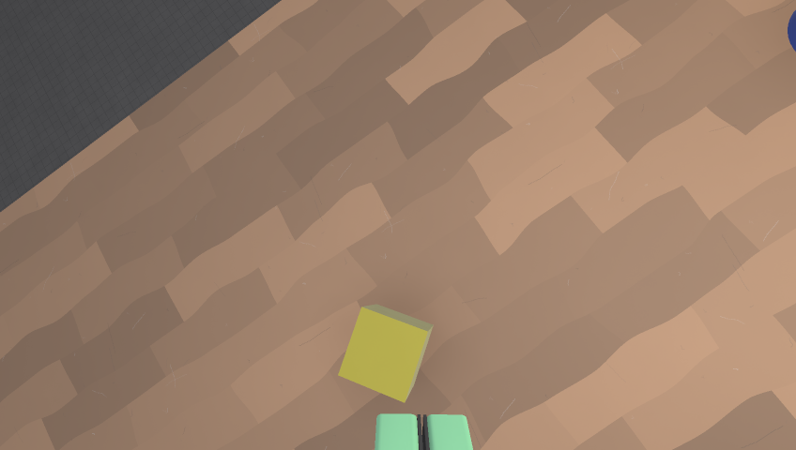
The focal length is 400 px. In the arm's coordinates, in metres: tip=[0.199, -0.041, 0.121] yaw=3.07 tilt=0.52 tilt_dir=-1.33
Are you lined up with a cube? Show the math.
Cube: at (386, 351)
Going straight down, the gripper lands at: (443, 357)
Error right in the image ~ -0.029 m
Error up in the image ~ 0.009 m
Image right, in the arm's axes = (cos(yaw), sin(yaw)) = (cos(3.07), sin(3.07)) = (-0.997, 0.072)
Image up, in the arm's axes = (-sin(yaw), cos(yaw)) = (-0.072, -0.997)
Move = error right * image right + error up * image up = -0.029 * (-0.997, 0.072) + 0.009 * (-0.072, -0.997) = (0.028, -0.011) m
Target = tip + move = (0.199, -0.041) + (0.028, -0.011) = (0.227, -0.052) m
Distance to move = sqrt(0.028**2 + (-0.011)**2) = 0.030 m
Lined up (within 0.02 m)? 0.030 >= 0.02, so no
